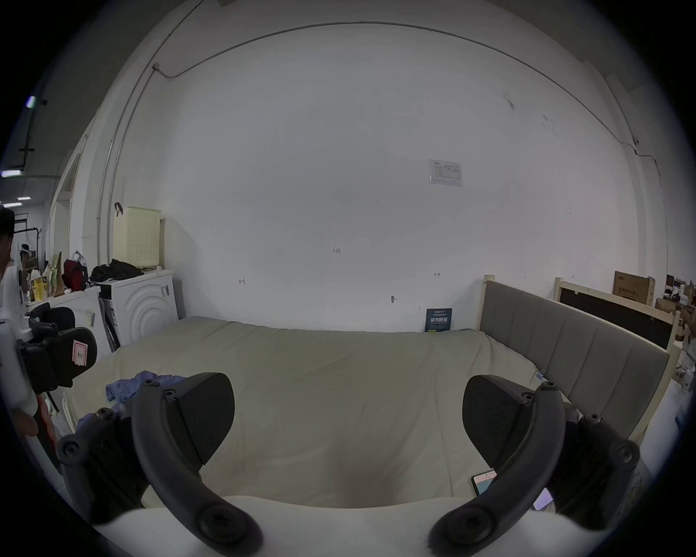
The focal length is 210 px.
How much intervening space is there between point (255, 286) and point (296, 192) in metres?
0.651

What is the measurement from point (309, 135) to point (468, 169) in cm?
104.0

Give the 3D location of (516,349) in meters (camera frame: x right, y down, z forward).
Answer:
(0.779, 0.328, 0.708)

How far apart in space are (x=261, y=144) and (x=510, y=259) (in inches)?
73.39

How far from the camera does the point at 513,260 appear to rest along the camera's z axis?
1.112 metres

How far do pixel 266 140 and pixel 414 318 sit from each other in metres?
1.516

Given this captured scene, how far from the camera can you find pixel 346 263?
119.8 cm

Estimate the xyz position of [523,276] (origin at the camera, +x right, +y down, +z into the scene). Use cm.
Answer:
(124.8, -1.9, 111.8)

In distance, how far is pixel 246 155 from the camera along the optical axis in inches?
45.02

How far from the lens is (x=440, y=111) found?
3.266 ft

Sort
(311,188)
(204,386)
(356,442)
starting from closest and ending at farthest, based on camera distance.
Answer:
1. (204,386)
2. (356,442)
3. (311,188)

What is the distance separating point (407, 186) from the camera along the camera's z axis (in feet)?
3.623

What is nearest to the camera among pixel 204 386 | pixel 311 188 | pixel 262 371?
pixel 204 386

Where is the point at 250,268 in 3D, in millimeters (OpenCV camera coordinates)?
(-635, -65, 1248)

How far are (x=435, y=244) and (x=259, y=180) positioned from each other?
3.860 feet

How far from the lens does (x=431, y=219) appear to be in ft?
3.688

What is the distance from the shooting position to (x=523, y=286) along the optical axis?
1.129m

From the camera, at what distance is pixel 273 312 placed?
1273mm

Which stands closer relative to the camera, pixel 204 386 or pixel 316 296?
pixel 204 386

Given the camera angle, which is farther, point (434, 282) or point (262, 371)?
point (434, 282)

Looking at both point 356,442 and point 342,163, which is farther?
point 342,163

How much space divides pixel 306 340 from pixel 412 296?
0.666 meters

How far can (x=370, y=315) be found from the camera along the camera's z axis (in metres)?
1.233
